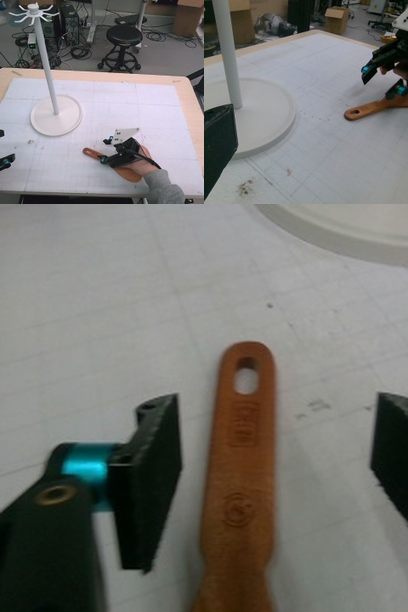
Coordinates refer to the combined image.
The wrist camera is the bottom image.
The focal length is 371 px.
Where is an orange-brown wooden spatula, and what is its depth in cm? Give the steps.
Position in the image: (244, 458)
Edges: (206, 476), (274, 478)
Size in the image = sqrt((274 - 206)^2 + (478 - 476)^2) = 68 px
Physical size: about 2.4 cm
Depth = focal length * physical size / size in the image = 371 * 2.4 / 68 = 13.1 cm
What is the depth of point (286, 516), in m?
0.130
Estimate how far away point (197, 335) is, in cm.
17.9
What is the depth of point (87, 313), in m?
0.189
